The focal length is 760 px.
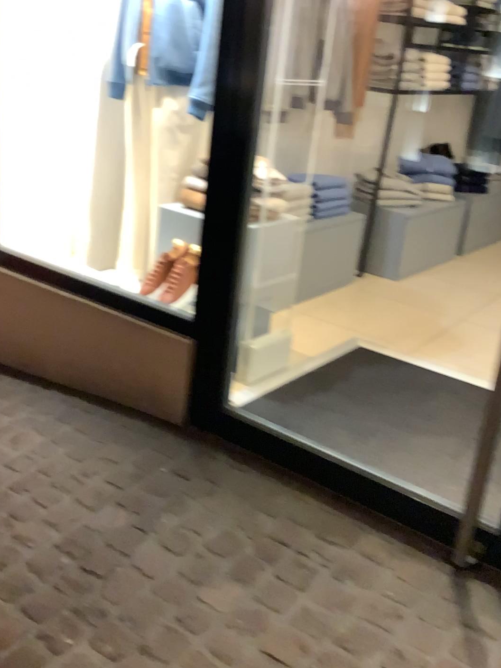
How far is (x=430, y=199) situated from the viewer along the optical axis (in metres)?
4.48

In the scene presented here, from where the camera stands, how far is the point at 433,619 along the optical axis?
191 centimetres

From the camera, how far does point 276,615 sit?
6.15ft

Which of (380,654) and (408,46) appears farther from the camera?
(408,46)

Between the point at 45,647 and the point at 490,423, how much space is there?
4.52 feet

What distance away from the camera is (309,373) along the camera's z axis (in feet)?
10.9

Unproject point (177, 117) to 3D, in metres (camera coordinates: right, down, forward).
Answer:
(-0.29, -0.86, 2.97)

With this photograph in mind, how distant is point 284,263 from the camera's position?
9.79 feet

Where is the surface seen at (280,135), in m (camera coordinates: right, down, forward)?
(0.15, -0.97, 3.68)

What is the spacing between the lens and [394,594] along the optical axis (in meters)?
1.98

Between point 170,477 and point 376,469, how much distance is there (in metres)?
0.65

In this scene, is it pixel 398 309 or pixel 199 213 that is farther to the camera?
pixel 398 309

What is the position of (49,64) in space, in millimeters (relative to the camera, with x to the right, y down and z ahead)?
(-814, -1092, 2986)

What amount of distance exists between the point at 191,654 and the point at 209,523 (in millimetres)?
459

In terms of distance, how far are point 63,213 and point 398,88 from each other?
1.95 m

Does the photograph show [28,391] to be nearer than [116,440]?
No

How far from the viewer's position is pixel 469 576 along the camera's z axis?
2053mm

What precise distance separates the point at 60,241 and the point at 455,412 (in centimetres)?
181

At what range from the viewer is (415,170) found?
448cm

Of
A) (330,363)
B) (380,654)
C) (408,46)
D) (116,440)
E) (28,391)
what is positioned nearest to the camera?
(380,654)

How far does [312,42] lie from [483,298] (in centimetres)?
179

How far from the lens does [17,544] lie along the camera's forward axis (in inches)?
80.5

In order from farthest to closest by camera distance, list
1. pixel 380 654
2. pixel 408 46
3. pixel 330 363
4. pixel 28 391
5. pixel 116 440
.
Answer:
pixel 408 46, pixel 330 363, pixel 28 391, pixel 116 440, pixel 380 654
